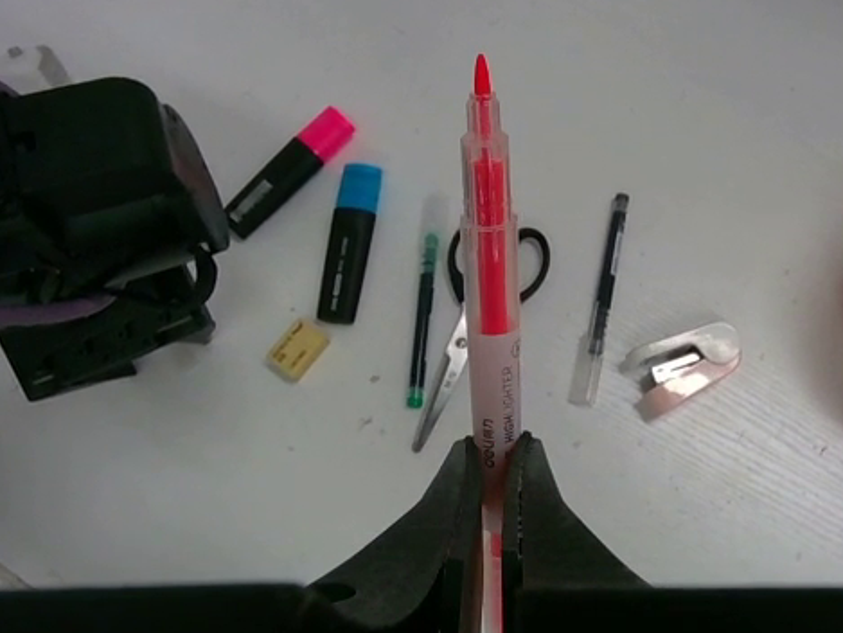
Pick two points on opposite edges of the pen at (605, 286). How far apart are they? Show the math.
Real span ≈ 13.9 cm
Endpoints: (581, 403), (625, 195)
Span in the image = √((625 - 581)² + (403 - 195)²) = 213 px
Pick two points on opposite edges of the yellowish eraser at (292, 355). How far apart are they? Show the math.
Real span ≈ 3.4 cm
Endpoints: (279, 371), (316, 328)
Span in the image = √((316 - 279)² + (371 - 328)²) = 57 px
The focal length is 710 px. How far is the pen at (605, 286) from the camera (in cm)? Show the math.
Depth = focal length · real span / span in the image = 710 · 13.9 / 213 = 46.3 cm
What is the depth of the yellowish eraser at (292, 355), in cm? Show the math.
Depth = focal length · real span / span in the image = 710 · 3.4 / 57 = 42.4 cm
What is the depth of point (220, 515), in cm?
41.4
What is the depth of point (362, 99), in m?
0.485
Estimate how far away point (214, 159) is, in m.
0.472
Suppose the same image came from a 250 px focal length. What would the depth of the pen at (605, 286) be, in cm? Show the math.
Depth = focal length · real span / span in the image = 250 · 13.9 / 213 = 16.3 cm
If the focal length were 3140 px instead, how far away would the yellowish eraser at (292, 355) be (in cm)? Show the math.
Depth = focal length · real span / span in the image = 3140 · 3.4 / 57 = 187.3 cm
